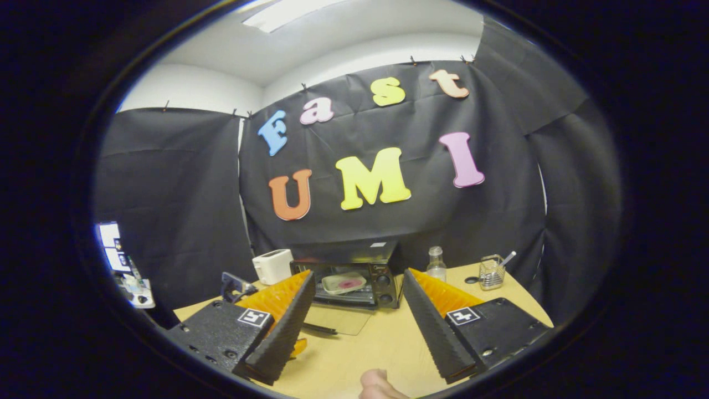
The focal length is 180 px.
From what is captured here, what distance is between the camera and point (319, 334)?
36.0 cm

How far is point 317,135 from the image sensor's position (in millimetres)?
978

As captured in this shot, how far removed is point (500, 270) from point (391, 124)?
2.887 ft

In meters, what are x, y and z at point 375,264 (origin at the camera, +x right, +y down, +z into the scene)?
(0.052, 0.187, 0.454)

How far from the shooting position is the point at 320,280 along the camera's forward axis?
672mm

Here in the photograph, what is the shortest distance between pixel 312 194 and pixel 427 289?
36.42 inches

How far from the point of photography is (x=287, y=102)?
1.053 m

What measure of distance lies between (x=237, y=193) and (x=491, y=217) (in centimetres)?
155.8

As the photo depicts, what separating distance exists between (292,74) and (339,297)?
7.540 ft

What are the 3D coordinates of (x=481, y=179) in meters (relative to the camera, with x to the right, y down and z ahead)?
(0.581, -0.124, 0.687)

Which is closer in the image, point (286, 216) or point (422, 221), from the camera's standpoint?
point (422, 221)

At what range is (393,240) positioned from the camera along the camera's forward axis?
82.6 cm

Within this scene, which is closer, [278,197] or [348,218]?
[348,218]

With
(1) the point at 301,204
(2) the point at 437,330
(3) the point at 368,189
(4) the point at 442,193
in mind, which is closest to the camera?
(2) the point at 437,330

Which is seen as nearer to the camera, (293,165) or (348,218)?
(348,218)

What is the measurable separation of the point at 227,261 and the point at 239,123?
122.7 cm

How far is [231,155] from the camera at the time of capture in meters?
1.063

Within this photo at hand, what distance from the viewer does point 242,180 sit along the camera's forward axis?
1.180 metres

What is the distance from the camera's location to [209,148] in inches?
34.55

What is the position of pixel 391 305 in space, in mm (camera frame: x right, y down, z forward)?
(102, 342, 440)

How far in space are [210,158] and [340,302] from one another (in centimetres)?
125.1

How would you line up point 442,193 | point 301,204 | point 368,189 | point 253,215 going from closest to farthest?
point 442,193 → point 368,189 → point 301,204 → point 253,215

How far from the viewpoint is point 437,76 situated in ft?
2.451
